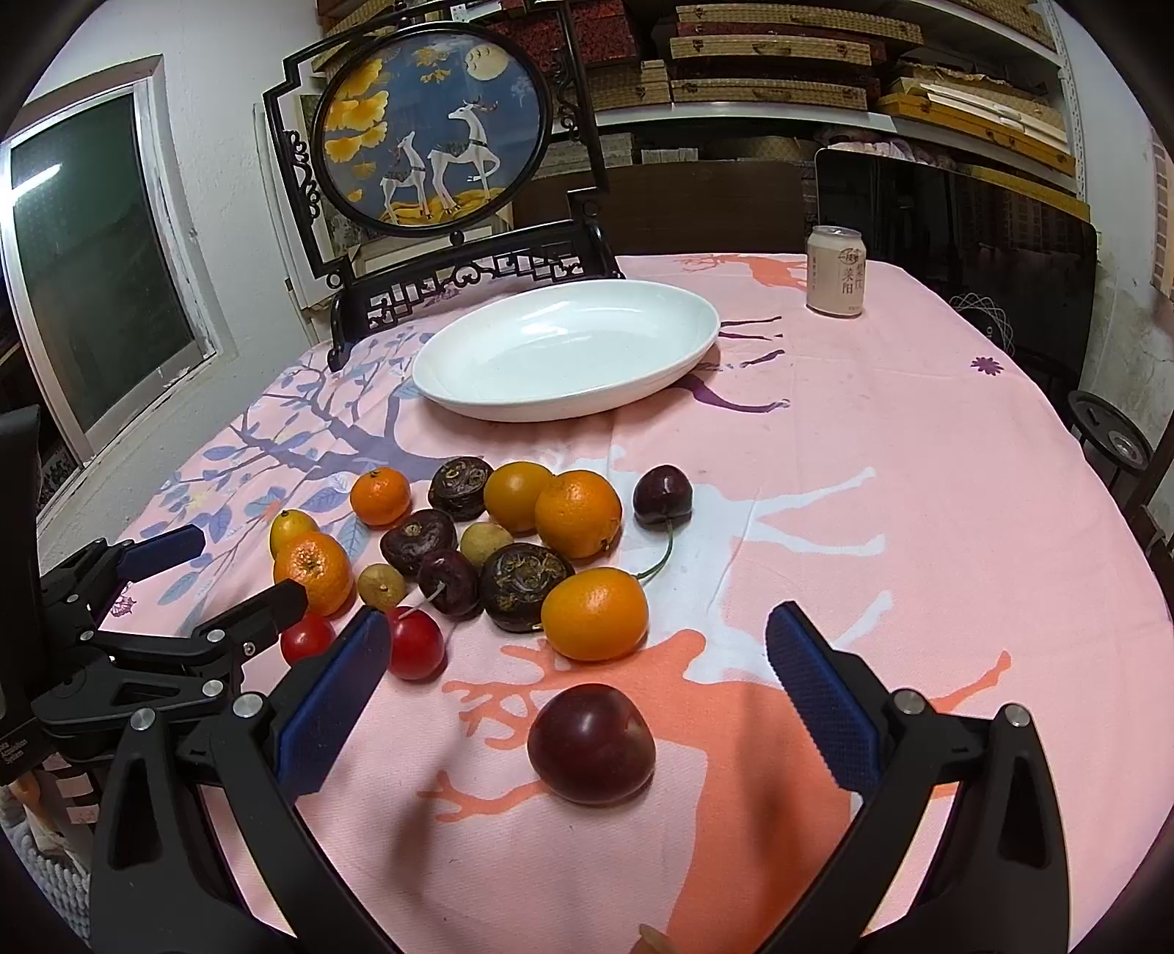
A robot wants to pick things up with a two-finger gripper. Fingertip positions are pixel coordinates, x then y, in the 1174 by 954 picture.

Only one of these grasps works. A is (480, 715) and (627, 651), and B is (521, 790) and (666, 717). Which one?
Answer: B

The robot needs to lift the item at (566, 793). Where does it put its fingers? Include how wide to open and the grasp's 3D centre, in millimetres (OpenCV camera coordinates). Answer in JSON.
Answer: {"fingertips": [[515, 794], [672, 713]], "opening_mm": 62, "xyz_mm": [5, 94, 133]}

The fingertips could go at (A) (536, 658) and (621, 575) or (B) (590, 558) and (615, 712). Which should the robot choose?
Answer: A

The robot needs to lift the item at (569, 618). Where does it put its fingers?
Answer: [[508, 638], [689, 611]]

